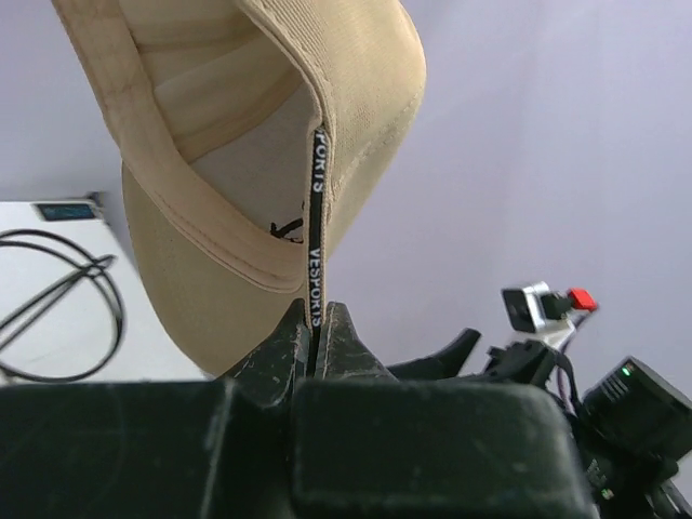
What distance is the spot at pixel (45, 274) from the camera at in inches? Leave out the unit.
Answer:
23.8
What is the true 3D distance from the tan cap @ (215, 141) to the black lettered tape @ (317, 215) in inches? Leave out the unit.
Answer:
5.4
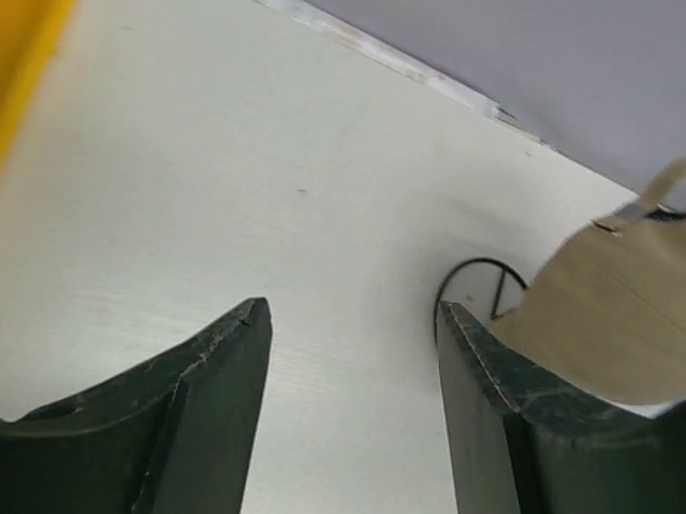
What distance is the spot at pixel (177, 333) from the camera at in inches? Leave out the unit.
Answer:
17.4
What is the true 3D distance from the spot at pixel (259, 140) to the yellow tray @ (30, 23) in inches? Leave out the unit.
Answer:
7.5
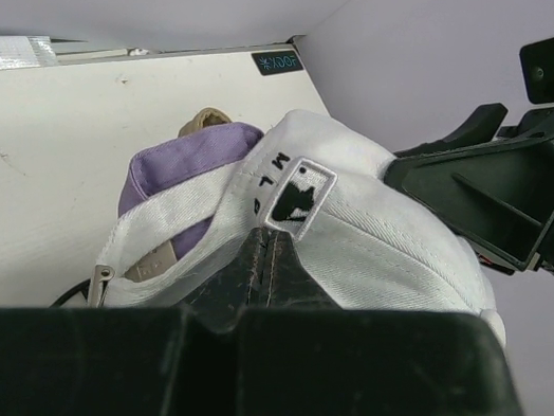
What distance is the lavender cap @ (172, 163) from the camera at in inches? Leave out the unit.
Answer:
6.4
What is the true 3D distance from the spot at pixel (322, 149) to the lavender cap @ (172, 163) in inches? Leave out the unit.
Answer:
2.3
